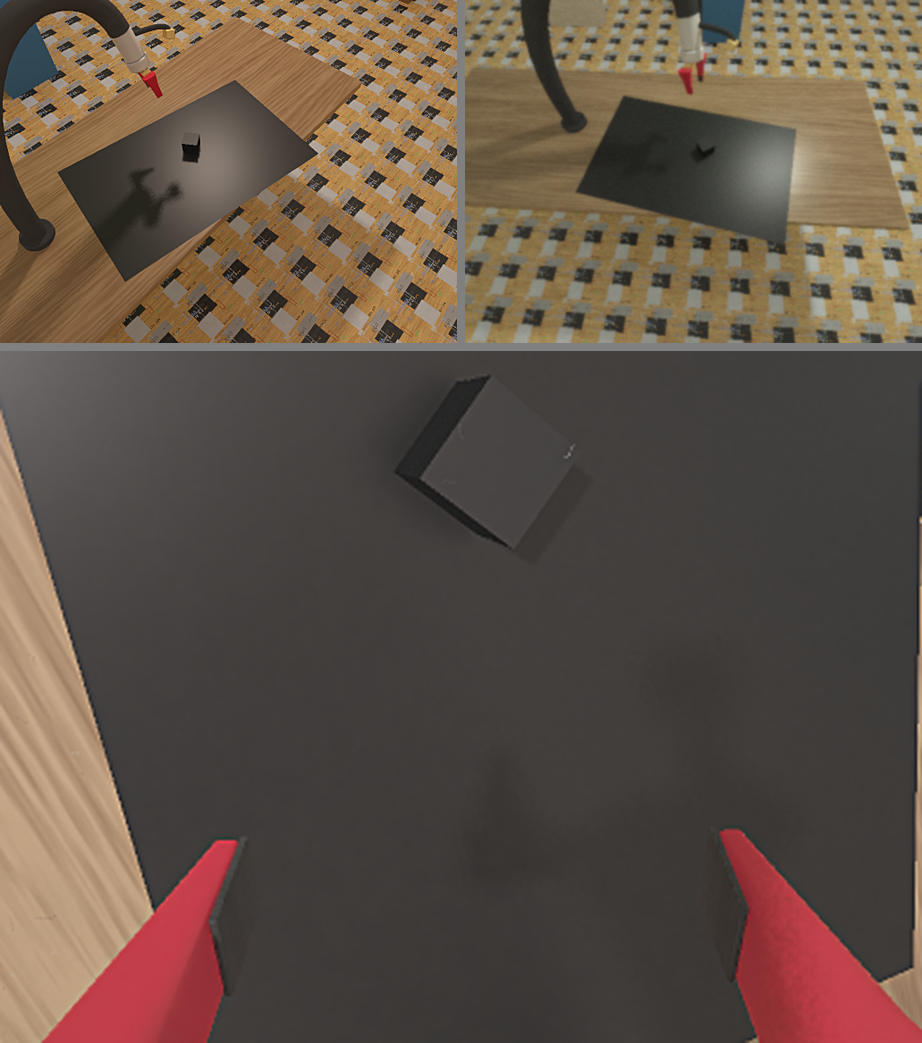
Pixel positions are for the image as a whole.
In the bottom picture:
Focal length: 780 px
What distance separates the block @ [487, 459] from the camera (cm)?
About 29.1 cm.
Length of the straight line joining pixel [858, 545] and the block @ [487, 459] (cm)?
Roughly 24.0 cm.
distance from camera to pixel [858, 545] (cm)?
The camera is 41.1 cm from pixel [858, 545].
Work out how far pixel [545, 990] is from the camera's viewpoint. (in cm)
Somewhere near 44.1 cm.
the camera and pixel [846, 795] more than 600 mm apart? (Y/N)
N
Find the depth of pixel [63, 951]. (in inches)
Somewhere near 14.0 in.
